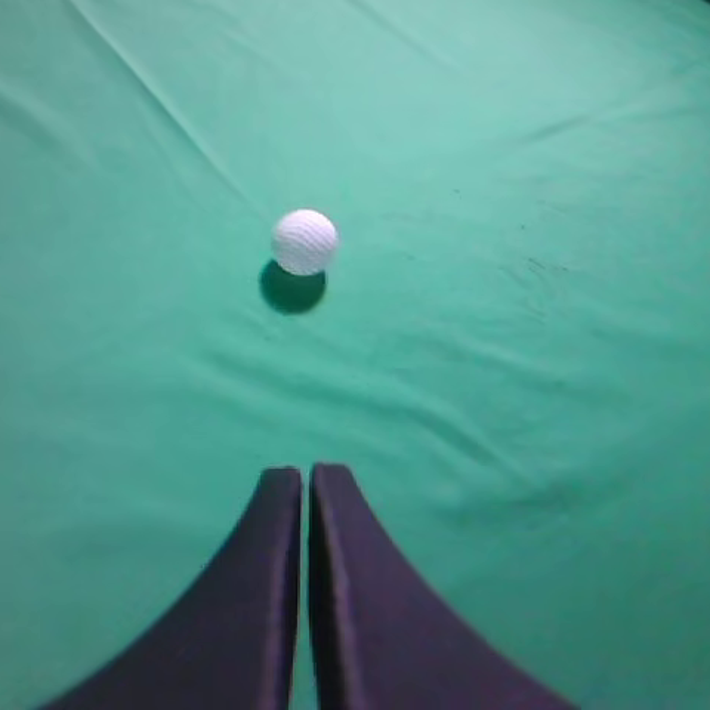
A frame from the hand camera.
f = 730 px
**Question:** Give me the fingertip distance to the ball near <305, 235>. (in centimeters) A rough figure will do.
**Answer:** approx 31 centimeters

